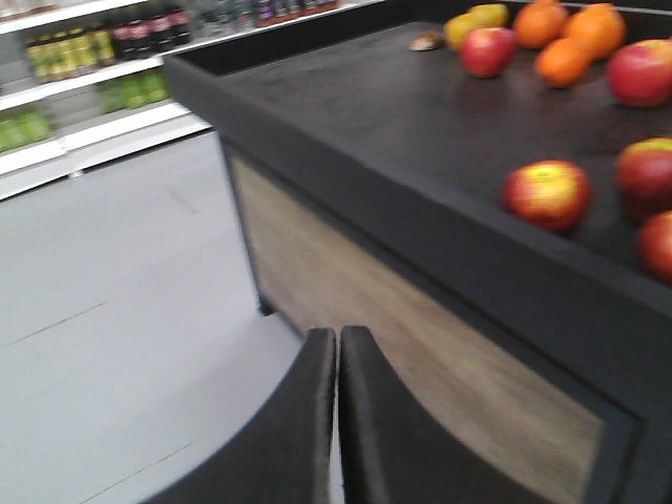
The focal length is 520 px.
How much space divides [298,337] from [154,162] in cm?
160.3

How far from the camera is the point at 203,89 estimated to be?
0.969 m

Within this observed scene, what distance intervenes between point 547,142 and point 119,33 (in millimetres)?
2551

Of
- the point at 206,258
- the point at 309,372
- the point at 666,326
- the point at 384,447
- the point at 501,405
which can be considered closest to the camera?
the point at 384,447

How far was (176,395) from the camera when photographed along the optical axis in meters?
1.337

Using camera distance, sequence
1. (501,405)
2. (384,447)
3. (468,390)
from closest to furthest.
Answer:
(384,447)
(501,405)
(468,390)

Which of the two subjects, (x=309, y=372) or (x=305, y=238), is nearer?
(x=309, y=372)

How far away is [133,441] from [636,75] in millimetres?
1251

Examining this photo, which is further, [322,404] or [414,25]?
[414,25]

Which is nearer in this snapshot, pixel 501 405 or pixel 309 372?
pixel 309 372

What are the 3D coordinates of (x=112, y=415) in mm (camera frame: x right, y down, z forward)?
(-554, 448, 1313)

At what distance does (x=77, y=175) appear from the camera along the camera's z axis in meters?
2.455

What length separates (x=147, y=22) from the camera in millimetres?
2672

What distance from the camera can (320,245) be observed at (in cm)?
95.7

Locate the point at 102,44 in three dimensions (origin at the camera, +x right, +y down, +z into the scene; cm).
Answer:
(-116.4, -97.1, 263.1)

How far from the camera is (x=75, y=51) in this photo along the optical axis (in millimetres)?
2546

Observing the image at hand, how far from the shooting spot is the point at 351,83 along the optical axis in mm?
1050

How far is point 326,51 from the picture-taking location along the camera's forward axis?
1.277 meters

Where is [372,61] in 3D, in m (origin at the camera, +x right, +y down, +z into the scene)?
(0.086, -0.393, 1.160)

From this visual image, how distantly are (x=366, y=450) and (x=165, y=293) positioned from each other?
5.699 feet

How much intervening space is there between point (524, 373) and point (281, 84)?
0.770 meters

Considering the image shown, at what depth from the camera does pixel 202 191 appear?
2317mm

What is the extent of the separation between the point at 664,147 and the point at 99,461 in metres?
1.260
